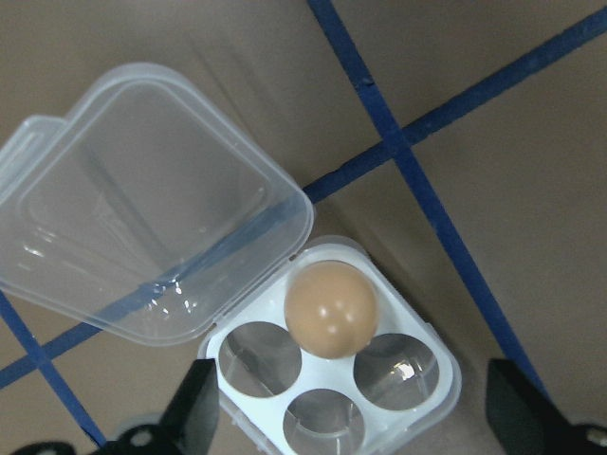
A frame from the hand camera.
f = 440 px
The physical width of the brown egg comes out to 4.0 cm.
The brown egg is at a depth of 18.0 cm.
A string stretched from the brown egg at pixel (x=332, y=317) to the small white egg tray at pixel (x=260, y=416) would measure 7.8 cm.
